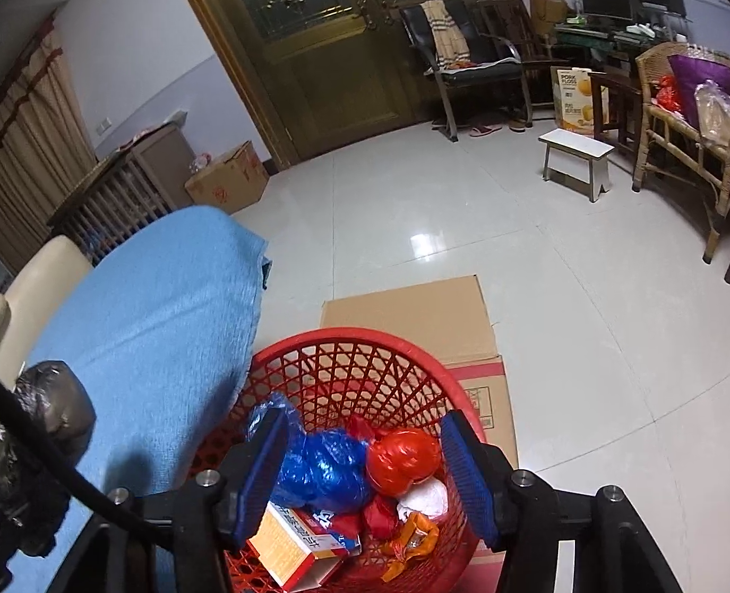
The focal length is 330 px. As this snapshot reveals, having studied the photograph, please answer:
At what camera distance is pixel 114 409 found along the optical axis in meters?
0.225

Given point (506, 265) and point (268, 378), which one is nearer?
point (268, 378)

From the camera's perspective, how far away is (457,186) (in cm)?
143.1

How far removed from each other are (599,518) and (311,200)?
1.908m

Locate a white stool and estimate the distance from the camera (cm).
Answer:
[577, 163], 105.8 cm

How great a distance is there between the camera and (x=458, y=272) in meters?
1.063

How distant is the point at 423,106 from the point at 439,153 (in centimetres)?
76.0

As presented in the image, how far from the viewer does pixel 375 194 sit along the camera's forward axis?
1.620 meters

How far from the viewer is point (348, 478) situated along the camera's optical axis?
8.37 inches

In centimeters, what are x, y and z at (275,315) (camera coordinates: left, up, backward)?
(34.1, -7.0, -120.8)

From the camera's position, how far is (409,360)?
0.754 feet

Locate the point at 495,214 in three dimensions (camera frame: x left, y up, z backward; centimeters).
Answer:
(-52.0, 33.4, -120.4)

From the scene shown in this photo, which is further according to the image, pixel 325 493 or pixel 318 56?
pixel 318 56

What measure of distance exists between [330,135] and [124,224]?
5.487 feet

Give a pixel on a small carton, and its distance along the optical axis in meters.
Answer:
(298,543), 0.184 meters

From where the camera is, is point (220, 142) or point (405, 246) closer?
point (405, 246)

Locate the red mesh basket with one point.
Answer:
(357, 341)

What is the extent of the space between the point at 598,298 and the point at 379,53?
2127 mm

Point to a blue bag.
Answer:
(325, 469)

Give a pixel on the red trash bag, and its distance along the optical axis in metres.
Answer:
(402, 458), 0.214 metres

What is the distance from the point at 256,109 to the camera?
2.035m

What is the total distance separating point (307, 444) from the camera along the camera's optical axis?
0.229 metres

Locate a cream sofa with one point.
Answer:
(1, 325)
